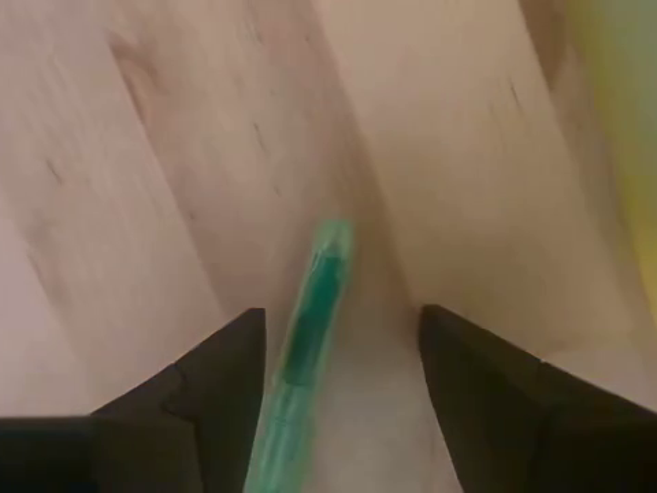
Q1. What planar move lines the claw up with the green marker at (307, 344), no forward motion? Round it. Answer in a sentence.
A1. It needs 0.01 meters left and 0.01 meters down.

